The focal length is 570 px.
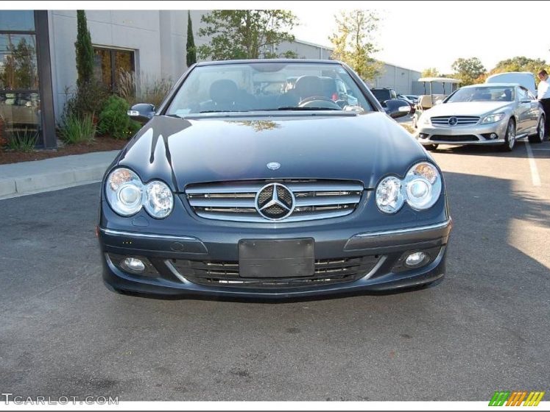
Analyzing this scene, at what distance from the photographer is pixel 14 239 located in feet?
16.2

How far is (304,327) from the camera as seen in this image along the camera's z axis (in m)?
3.09

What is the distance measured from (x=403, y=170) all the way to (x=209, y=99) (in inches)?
74.9

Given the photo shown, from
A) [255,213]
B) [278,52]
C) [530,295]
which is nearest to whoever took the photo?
[255,213]

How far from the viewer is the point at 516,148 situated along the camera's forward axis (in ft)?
41.6

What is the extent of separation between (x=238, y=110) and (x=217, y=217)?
1558 mm

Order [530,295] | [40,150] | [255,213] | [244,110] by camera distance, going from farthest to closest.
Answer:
[40,150] → [244,110] → [530,295] → [255,213]

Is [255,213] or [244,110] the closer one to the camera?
[255,213]

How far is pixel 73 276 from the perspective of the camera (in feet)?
12.9

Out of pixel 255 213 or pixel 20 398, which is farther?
pixel 255 213

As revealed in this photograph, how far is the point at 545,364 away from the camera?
8.55ft

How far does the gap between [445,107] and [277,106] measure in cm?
861

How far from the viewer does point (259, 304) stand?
339cm

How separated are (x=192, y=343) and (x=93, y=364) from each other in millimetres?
494

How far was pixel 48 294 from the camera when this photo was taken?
11.8 ft

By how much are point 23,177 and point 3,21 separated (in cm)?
432

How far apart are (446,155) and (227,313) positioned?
8799 mm

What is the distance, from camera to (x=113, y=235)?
2.87 meters

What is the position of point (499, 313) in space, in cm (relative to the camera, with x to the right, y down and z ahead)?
(126, 60, 322)

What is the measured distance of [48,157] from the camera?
387 inches

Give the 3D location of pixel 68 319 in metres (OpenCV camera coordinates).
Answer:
(-1.15, 0.63, 3.19)

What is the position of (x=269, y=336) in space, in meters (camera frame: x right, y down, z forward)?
(-0.03, 0.68, 2.97)

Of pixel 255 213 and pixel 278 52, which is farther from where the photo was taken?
pixel 278 52
